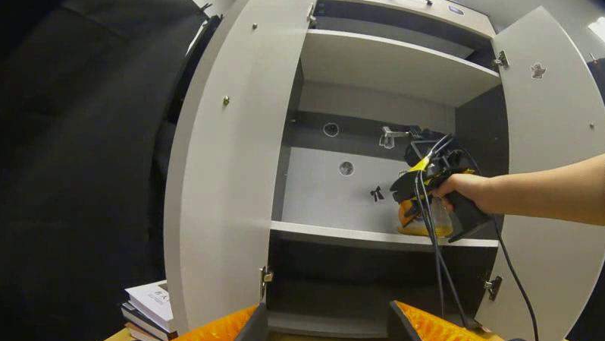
1. What is the distance between the camera and the spot at pixel (236, 99)? No need to be exact. Use a full sentence.
Looking through the camera, the spot at pixel (236, 99) is about 196 mm away.
2. Tell me how far into the scene the spot at pixel (348, 273) sits, measured from the camera. No need to be exact. Use a full sentence.
Looking through the camera, the spot at pixel (348, 273) is about 580 mm away.
3. Tell me the distance from the viewpoint to the spot at pixel (292, 175). No need to be exact. Use a full sentence.
Relative to the camera, the spot at pixel (292, 175) sits at a depth of 657 mm.
